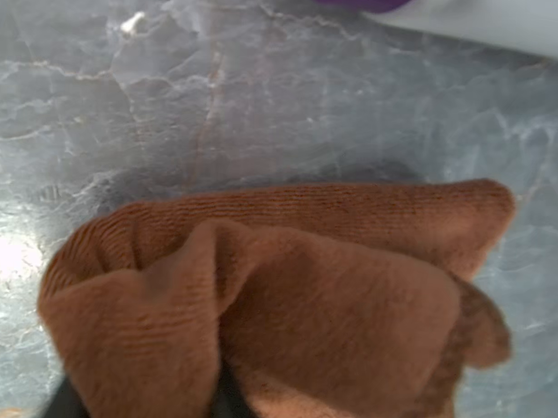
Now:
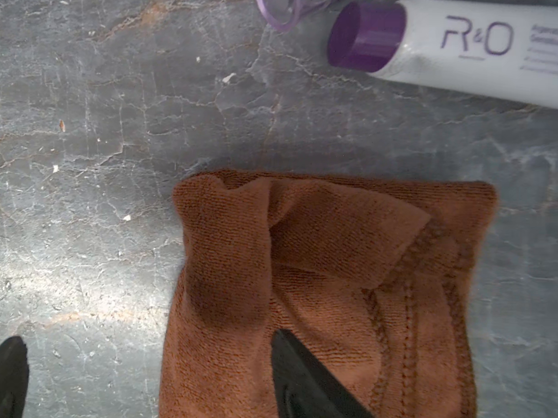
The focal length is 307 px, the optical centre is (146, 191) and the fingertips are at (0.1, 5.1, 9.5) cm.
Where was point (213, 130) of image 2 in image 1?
[113, 123]
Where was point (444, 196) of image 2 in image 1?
[451, 212]
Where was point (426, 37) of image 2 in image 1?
out of view
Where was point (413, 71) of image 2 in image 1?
[451, 11]
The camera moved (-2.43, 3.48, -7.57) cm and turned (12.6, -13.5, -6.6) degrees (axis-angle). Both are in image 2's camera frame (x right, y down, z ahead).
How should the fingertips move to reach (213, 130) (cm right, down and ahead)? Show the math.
Match in image 1: (113, 123)
Lens distortion: small
Without the rotation = (113, 123) rotated by (-12.6, 13.5, 6.6) degrees = (190, 192)
Shift in y = 192 − 130 = 62 px
Pixels from centre = 192 − 191 = 1 px
Depth = (focal length × move down − pixels from centre × move ahead) / shift = (307 × 3.48 − 1 × (-7.57)) / 62 = (1068.36 − (-7.57)) / 62 = 1075.93 / 62 = 17.4 cm
Right of the camera ≈ 3.8 cm
Down from the camera ≈ -3.3 cm
Offset = (right, down, depth) − fingertips = (3.8, -3.3, 17.4) − (0.1, 5.1, 9.5) = (3.7, -8.4, 7.9) cm
Between the fingers? no
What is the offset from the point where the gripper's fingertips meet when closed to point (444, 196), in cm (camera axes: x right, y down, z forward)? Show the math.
Match in image 1: (451, 212)
Lens distortion: small
Without the rotation = (451, 212) rotated by (-12.6, 13.5, 6.6) degrees = (664, 360)
Shift in x = 664 − 444 = 220 px
Pixels from centre = 664 − 146 = 518 px
Depth = (focal length × move right − pixels from centre × move ahead) / shift = (307 × (-2.43) − 518 × (-7.57)) / 220 = (-746.01 − (-3921.26)) / 220 = 3175.25 / 220 = 14.4 cm
Right of the camera = (x − centre x) × depth / focal length = (444 − 146) × 14.4 / 307 = 14.0 cm
Down from the camera = (y − centre y) × depth / focal length = (196 − 191) × 14.4 / 307 = 0.2 cm
Offset = (right, down, depth) − fingertips = (14.0, 0.2, 14.4) − (0.1, 5.1, 9.5) = (13.9, -4.9, 4.9) cm
Between the fingers? no
